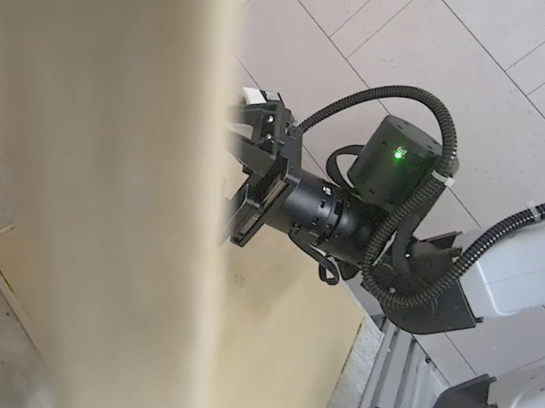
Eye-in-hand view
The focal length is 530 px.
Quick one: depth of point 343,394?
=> 59.4 centimetres
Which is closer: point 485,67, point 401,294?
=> Point 401,294
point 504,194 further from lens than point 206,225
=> Yes
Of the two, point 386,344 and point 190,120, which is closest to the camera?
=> Point 190,120
